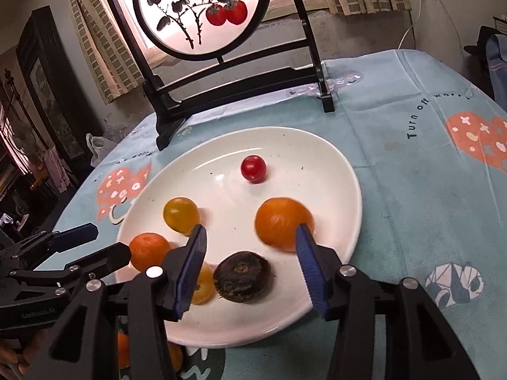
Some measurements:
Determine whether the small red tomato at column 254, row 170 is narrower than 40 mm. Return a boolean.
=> true
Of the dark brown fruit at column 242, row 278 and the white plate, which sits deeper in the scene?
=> white plate
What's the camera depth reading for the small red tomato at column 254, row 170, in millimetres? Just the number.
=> 238
